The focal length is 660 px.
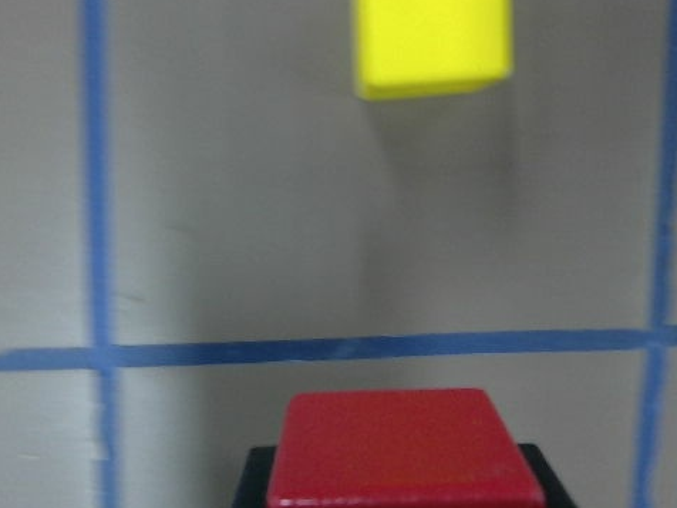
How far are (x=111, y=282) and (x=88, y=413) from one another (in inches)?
2.32

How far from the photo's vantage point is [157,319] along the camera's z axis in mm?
285

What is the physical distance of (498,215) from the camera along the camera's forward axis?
28.5cm

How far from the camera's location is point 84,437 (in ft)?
0.952

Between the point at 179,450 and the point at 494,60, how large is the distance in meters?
0.208

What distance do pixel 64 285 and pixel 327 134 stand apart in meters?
0.129

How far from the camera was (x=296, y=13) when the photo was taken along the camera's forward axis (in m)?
0.271

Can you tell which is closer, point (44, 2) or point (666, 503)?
point (44, 2)

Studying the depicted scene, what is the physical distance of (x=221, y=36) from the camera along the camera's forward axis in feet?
0.888

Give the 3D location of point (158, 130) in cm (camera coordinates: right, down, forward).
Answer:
(-7.5, -5.2, 27.4)

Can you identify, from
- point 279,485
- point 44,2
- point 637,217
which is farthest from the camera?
point 637,217

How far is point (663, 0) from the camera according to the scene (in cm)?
27.6

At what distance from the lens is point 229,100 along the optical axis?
0.899ft

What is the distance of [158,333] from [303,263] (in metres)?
0.070

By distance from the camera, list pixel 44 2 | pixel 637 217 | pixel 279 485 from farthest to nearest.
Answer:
1. pixel 637 217
2. pixel 44 2
3. pixel 279 485

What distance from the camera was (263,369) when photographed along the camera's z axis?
0.949 feet

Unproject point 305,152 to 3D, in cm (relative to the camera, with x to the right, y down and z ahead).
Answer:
(-1.4, -4.3, 27.8)

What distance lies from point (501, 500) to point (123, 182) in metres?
0.212

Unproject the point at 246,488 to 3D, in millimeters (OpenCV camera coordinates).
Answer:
(-19, 48, 135)

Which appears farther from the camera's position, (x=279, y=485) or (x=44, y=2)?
(x=44, y=2)

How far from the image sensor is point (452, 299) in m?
0.288

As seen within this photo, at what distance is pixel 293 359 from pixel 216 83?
122 millimetres
